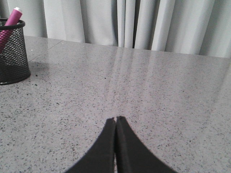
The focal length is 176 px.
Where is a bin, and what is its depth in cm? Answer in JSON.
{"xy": [12, 54], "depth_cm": 29.8}
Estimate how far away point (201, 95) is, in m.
0.337
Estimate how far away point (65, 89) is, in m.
0.313
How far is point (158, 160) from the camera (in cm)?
6.8
